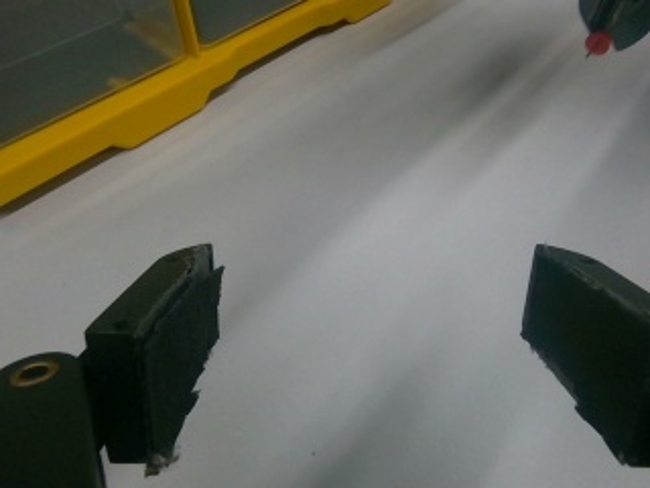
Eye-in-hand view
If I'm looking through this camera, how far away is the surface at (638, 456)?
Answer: 7.2cm, roughly.
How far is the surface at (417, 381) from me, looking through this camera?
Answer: The camera is 16.7cm from the surface at (417, 381).
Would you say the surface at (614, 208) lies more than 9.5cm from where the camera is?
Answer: yes
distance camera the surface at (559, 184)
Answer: Maybe 22.9cm.
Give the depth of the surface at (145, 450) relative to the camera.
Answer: It's roughly 7.0cm from the lens.
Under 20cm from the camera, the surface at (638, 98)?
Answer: no
